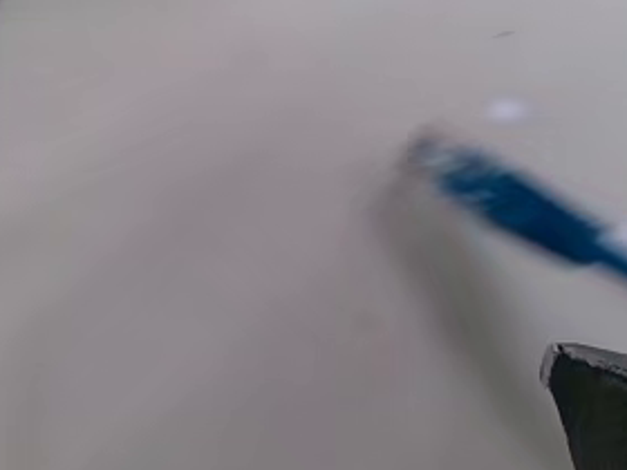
How far is the spot at (527, 184) from where the picture was taken? Measure in mm. Answer in JSON. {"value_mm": 179}
Work out how far the spot at (482, 314) is from the camera's viewpoint. Measure in mm. Answer in JSON. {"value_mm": 166}
How far does the spot at (363, 271) lie from the point of view of this shot? Measure in mm. Answer in JSON. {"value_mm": 169}
What is the direct line distance between the spot at (527, 184) and the spot at (363, 271)? Measure in mm. Answer in JSON. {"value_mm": 37}
What distance separates the spot at (426, 283) from the camera? Measure in mm. Answer in JSON. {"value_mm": 169}
How far from the camera would you say the spot at (363, 229) is? Measure in mm. Answer in JSON. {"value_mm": 174}
From the camera, how far is the spot at (518, 231)? Measure in mm. Answer in JSON. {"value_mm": 175}
Let me know whether the spot at (507, 218) is farther from the camera than 420mm. Answer in JSON. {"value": false}
